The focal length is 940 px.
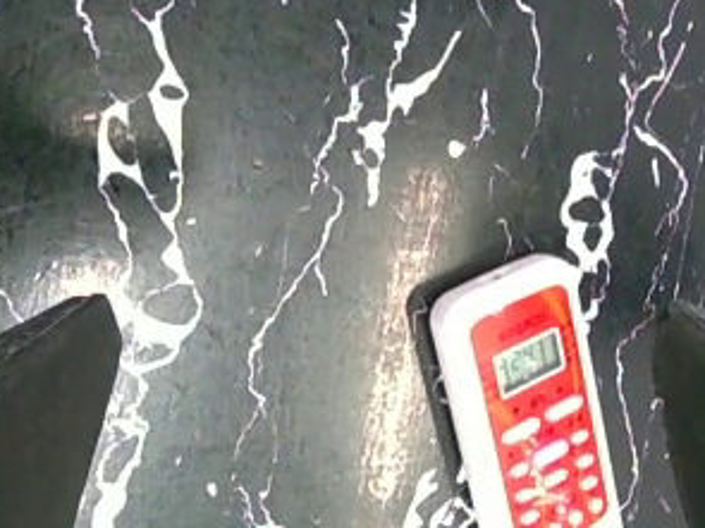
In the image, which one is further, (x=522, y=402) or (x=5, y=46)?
(x=522, y=402)

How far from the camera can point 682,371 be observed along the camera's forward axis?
0.13 m

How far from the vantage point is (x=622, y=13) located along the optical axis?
1.080ft

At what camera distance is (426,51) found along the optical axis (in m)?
0.30

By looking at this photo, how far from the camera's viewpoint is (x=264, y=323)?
0.29 m

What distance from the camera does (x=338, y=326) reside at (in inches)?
11.90

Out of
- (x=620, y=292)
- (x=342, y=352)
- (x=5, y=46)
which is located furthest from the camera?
(x=620, y=292)

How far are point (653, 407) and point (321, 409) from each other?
0.15m

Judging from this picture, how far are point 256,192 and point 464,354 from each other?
87mm

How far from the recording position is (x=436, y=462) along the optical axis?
32.9 centimetres

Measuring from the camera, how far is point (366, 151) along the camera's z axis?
0.29m

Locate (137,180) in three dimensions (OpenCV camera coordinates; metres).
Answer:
(-0.061, -0.024, 0.265)

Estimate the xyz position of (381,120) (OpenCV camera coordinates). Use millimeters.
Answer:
(9, -46, 295)

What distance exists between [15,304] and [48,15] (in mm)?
78

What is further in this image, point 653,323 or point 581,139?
point 653,323

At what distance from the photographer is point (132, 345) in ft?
0.90

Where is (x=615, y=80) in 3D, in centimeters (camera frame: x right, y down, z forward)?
(9.6, -6.7, 33.4)

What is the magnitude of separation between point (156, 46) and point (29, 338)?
0.513 feet

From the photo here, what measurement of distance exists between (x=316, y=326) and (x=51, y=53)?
0.11m

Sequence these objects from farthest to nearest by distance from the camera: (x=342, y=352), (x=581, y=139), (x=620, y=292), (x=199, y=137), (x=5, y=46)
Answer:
1. (x=620, y=292)
2. (x=581, y=139)
3. (x=342, y=352)
4. (x=199, y=137)
5. (x=5, y=46)

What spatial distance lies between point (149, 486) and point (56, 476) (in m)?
0.16

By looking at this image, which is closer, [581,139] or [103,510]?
[103,510]

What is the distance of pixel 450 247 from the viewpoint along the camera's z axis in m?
0.32
